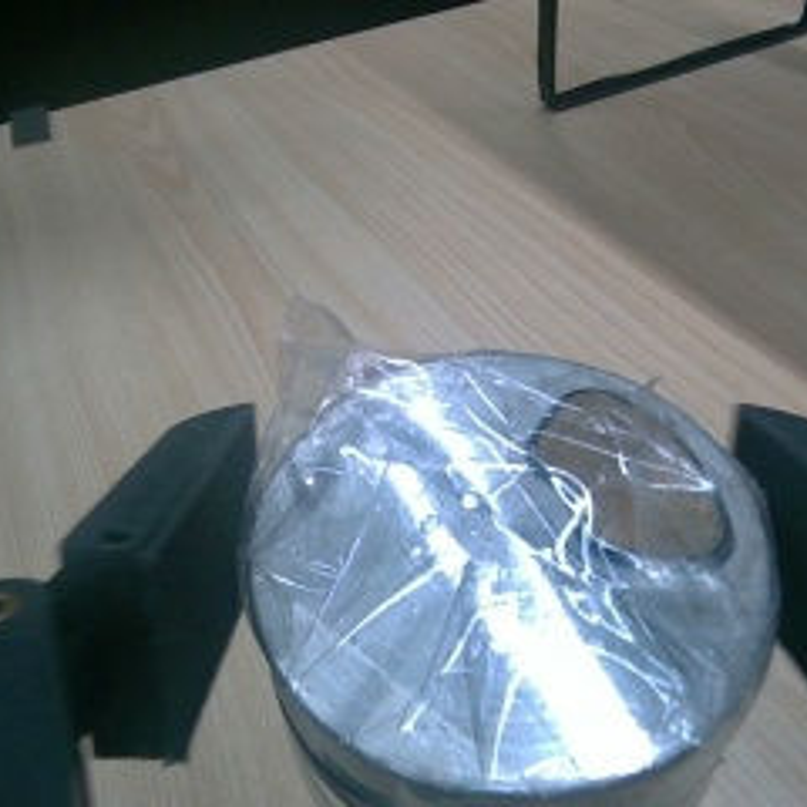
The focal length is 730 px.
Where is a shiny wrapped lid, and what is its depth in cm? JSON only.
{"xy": [509, 556], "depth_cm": 7.8}
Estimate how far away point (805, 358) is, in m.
0.30
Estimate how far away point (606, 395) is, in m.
0.09
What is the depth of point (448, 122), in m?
0.47
